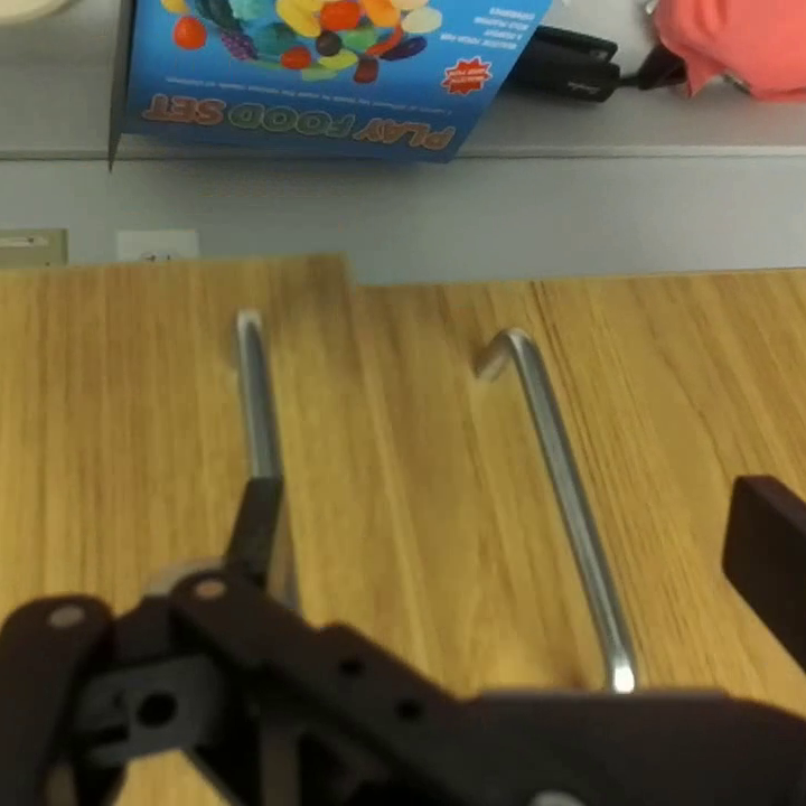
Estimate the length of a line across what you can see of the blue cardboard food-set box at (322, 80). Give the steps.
True size ≈ 28.3 cm
Edge pixels: (115, 80), (502, 80)
Apparent size = 502 - 115 = 387 px
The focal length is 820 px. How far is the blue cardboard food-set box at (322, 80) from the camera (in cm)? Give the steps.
Distance from the camera = focal length · true size / apparent size = 820 · 28.3 / 387 = 60.0 cm
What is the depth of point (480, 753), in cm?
7.6
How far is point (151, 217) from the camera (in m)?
0.70
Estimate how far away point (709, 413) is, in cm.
26.6
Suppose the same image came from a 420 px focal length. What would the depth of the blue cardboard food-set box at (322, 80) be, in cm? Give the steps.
Distance from the camera = focal length · true size / apparent size = 420 · 28.3 / 387 = 30.7 cm
